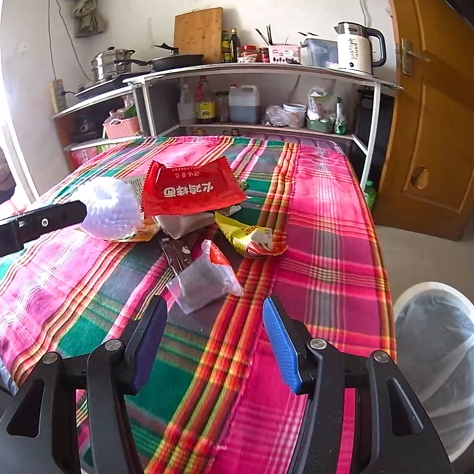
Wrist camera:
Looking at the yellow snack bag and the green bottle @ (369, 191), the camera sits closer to the yellow snack bag.
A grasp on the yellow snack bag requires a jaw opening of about 3 centimetres.
